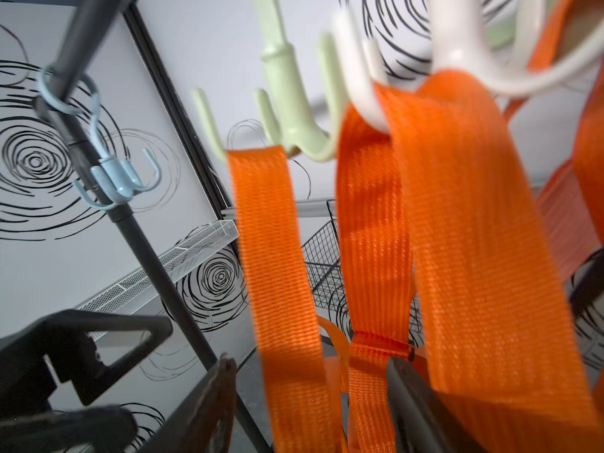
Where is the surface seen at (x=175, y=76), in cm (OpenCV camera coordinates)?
(-32.8, -36.4, 67.2)

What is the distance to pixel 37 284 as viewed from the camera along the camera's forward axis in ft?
1.736

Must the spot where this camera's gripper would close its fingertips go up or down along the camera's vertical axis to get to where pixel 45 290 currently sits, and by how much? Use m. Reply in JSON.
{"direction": "down", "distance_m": 0.071}

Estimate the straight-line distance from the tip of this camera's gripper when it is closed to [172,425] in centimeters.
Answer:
4.8

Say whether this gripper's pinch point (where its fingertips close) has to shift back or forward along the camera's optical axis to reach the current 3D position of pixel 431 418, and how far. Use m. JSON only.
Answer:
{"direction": "back", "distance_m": 0.031}

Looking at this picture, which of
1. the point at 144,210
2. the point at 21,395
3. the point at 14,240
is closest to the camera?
the point at 21,395

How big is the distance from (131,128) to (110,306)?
15.70 inches

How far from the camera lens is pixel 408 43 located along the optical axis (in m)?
0.340

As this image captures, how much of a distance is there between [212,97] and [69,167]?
1.110 feet

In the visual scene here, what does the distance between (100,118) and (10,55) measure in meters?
0.153

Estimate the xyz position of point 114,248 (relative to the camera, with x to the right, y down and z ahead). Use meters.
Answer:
(-0.447, 0.049, 0.624)

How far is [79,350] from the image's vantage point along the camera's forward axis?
0.188m

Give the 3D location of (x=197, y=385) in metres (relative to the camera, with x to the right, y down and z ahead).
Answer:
(-0.032, 0.045, 0.079)

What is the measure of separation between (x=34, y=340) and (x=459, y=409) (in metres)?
0.247

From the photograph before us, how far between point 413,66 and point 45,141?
27.99 inches

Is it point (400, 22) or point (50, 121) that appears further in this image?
point (400, 22)

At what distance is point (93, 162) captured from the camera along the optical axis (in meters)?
0.310

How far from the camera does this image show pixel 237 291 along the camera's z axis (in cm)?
87.1

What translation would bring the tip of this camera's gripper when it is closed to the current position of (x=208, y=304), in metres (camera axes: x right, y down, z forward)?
(-0.292, 0.173, 0.701)

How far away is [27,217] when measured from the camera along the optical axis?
522mm

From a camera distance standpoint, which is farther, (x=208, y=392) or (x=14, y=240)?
(x=14, y=240)

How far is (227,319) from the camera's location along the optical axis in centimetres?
84.1

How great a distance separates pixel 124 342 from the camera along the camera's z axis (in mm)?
206

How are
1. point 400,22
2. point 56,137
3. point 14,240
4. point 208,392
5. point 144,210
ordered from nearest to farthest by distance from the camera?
point 208,392 → point 400,22 → point 14,240 → point 56,137 → point 144,210

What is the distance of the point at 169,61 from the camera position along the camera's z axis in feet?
2.143

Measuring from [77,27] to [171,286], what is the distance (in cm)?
28.9

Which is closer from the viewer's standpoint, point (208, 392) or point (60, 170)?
point (208, 392)
